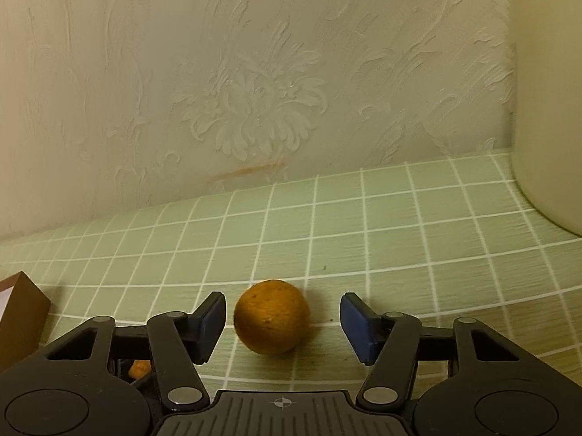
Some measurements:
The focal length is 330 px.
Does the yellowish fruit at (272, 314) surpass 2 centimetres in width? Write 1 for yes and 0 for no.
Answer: 1
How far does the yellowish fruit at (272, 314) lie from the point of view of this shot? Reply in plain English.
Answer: The yellowish fruit at (272, 314) appears at a camera distance of 15.1 centimetres.
